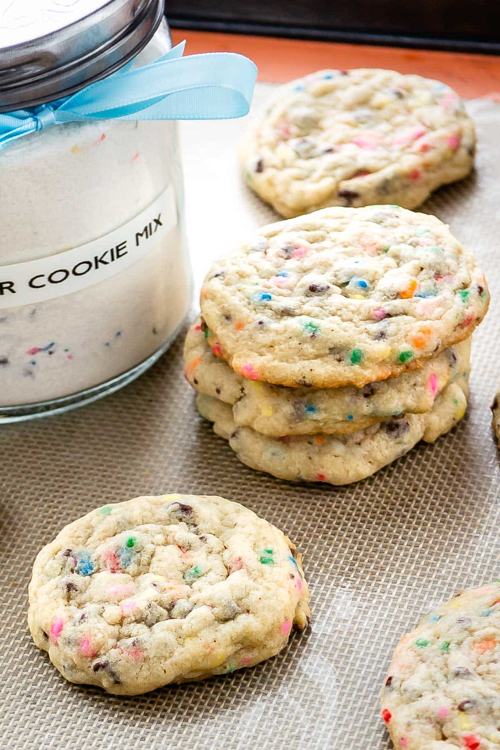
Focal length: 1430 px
Prompt: Please, the length of the single cookie at pixel x=342, y=298? Answer in a sentence.
Response: My estimate is 74 mm.

Prompt: Hey, how wide's the ribbon tail at pixel x=171, y=91? Tell me briefly.
Response: Maybe 15 mm.

Prompt: Length of the straight line joining the ribbon tail at pixel x=171, y=91 and the single cookie at pixel x=342, y=298? Tell me briefly.
Response: ~69 mm

